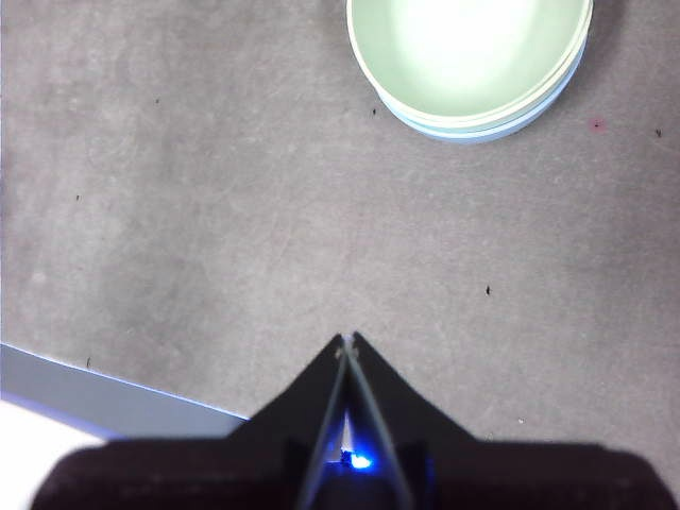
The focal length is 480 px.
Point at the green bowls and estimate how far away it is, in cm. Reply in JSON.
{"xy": [468, 52], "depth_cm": 35.3}
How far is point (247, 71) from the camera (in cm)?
42.8
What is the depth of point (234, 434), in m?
0.080
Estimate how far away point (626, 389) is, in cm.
29.5
